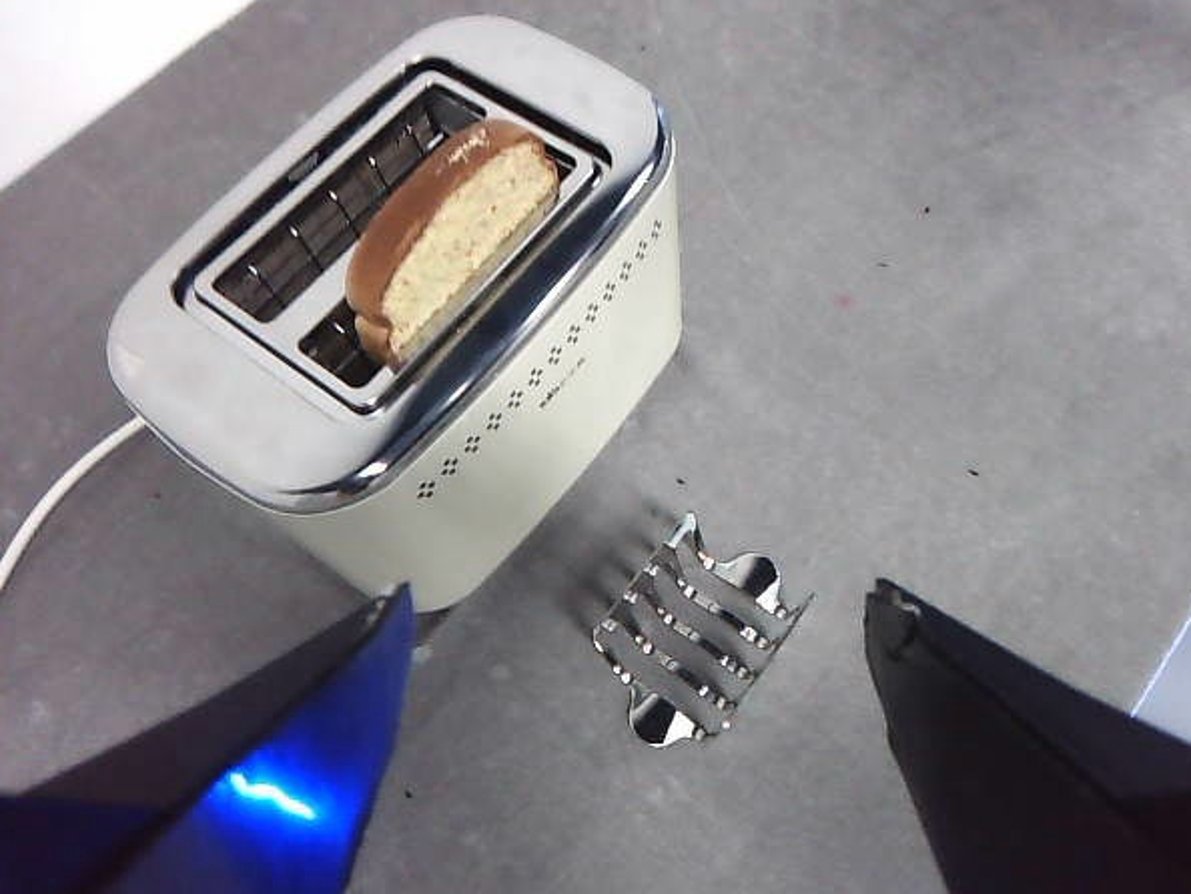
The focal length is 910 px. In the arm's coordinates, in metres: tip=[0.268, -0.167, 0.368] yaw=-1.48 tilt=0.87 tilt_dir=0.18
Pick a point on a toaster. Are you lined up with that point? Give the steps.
Toaster: pixel (526, 399)
Going straight down, the gripper lands at: (725, 844)
Error right in the picture ≈ -0.073 m
Error up in the picture ≈ 0.166 m
Picture right, in the arm's axes = (cos(yaw), sin(yaw)) = (cos(-1.48), sin(-1.48)) = (0.091, -0.996)
Picture up, in the arm's axes = (-sin(yaw), cos(yaw)) = (0.996, 0.091)
Move = error right × picture right + error up × picture up = -0.073 × (0.091, -0.996) + 0.166 × (0.996, 0.091) = (0.159, 0.088) m
Target = tip + move = (0.268, -0.167) + (0.159, 0.088) = (0.427, -0.079) m
Length of the move = √(0.159² + 0.088²) = 0.182 m
Lined up (within 0.02 m)? 0.182 ≥ 0.02, so no
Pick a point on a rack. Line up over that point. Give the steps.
Rack: pixel (696, 630)
Going straight down, the gripper lands at: (725, 844)
Error right in the picture ≈ -0.010 m
Error up in the picture ≈ 0.103 m
Picture right, in the arm's axes = (cos(yaw), sin(yaw)) = (cos(-1.48), sin(-1.48)) = (0.091, -0.996)
Picture up, in the arm's axes = (-sin(yaw), cos(yaw)) = (0.996, 0.091)
Move = error right × picture right + error up × picture up = -0.010 × (0.091, -0.996) + 0.103 × (0.996, 0.091) = (0.102, 0.019) m
Target = tip + move = (0.268, -0.167) + (0.102, 0.019) = (0.370, -0.148) m
Length of the move = √(0.102² + 0.019²) = 0.104 m
Lined up before moving (within 0.02 m)? 0.104 ≥ 0.02, so no
